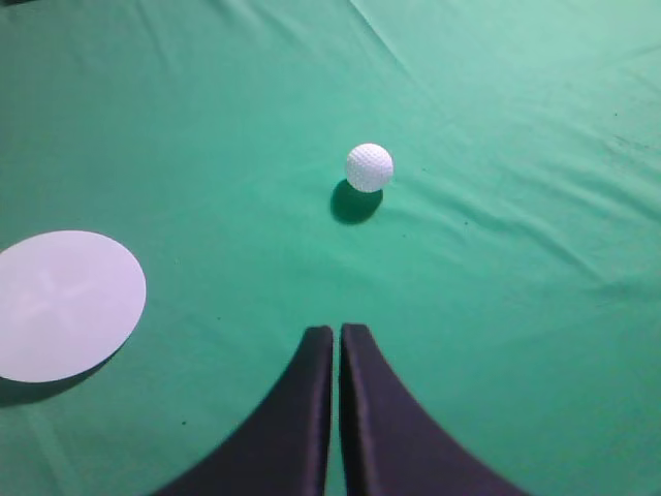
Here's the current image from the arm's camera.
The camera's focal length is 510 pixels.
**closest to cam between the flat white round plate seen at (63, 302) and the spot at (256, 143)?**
The nearer one is the flat white round plate seen at (63, 302).

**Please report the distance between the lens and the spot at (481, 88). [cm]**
It's about 51.0 centimeters away.

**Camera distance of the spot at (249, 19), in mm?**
Roughly 576 millimeters from the viewpoint.

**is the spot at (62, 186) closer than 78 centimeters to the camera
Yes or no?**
yes

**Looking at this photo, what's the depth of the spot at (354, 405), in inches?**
It's roughly 3.3 inches from the lens.

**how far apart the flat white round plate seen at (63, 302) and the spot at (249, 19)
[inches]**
Just about 14.6 inches.

